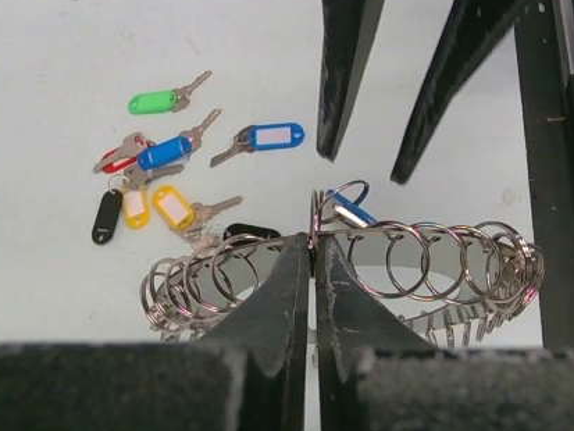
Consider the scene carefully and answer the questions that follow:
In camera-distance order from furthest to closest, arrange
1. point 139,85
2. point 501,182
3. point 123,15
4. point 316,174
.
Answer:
1. point 123,15
2. point 139,85
3. point 316,174
4. point 501,182

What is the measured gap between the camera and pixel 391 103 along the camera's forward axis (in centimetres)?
45.9

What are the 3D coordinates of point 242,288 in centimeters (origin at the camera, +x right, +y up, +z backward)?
(-1.3, -2.2, -16.8)

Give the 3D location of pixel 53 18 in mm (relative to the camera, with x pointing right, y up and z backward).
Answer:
(-258, 217, -600)

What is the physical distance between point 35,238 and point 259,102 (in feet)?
0.747

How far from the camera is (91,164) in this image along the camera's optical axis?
50.3cm

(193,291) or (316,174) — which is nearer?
(193,291)

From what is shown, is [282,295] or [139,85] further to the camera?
[139,85]

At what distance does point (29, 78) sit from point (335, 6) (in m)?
0.529

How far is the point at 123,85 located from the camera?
1.755ft

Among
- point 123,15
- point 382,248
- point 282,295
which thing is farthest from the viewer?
point 123,15

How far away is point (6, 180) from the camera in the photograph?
1.696 ft

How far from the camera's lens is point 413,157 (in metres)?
0.147

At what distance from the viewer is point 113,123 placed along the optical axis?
1.698ft

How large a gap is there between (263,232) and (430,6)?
26.7 cm

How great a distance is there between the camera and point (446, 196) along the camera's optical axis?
0.413m

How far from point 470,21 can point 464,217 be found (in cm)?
30.2

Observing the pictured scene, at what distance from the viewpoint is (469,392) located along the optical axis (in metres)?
0.033

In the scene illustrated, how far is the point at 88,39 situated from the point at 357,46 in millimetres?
514

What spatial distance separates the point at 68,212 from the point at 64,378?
485 millimetres

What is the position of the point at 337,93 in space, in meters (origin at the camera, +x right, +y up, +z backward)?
(0.013, 0.032, -0.143)

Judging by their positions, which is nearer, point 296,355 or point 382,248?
point 296,355

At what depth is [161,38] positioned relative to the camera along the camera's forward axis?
55.0 centimetres
